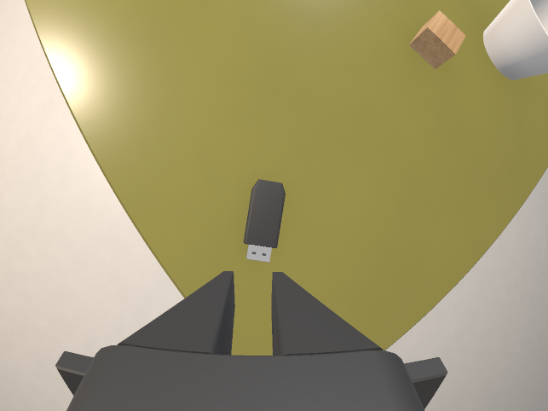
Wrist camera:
Question: what is distance of the plug at pixel column 264, row 219 to the camera
Answer: approx. 17.7 cm

Question: What is the distance between the cup at pixel column 527, row 37 and the block at pixel column 437, row 40, measured point to point?
Answer: approx. 9.3 cm

Question: Has point column 433, row 153 got more than 31 cm of space between it and the camera? Reply YES or NO.
Answer: NO

